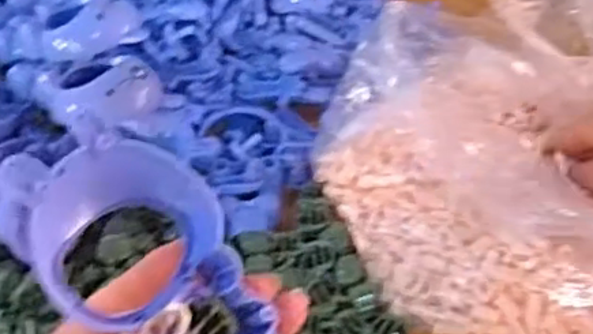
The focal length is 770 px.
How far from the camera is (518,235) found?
0.376 metres

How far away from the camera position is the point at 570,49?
1.422ft

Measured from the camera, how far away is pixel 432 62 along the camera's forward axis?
0.402 meters

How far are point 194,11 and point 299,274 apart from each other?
0.607ft

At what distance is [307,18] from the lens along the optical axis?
0.505 m

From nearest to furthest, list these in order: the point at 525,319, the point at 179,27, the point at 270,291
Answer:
1. the point at 270,291
2. the point at 525,319
3. the point at 179,27

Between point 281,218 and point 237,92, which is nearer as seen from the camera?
point 281,218

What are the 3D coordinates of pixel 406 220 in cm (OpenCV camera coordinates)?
(5.6, 2.7, 38.7)

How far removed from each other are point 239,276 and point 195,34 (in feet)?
0.816

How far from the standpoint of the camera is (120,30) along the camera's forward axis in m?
0.459

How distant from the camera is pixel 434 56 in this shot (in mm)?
402

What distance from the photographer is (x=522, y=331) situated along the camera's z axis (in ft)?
1.189

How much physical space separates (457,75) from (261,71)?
130mm

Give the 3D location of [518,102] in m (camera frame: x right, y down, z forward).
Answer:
(0.129, -0.037, 0.441)

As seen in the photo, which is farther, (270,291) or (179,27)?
(179,27)

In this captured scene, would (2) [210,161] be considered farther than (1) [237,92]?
No

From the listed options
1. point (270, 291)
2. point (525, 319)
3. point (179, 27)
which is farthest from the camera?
point (179, 27)

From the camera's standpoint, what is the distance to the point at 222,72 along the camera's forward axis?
47.8 centimetres

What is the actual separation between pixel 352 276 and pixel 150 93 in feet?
0.506

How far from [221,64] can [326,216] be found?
12.6cm

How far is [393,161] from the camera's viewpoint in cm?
41.1

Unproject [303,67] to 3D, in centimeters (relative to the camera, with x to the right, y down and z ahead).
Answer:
(0.4, -6.3, 48.5)
